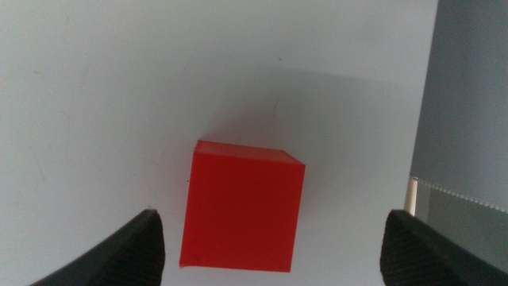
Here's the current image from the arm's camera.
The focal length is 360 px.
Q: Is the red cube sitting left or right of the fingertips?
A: For alignment with the red cube, the direction of travel is left.
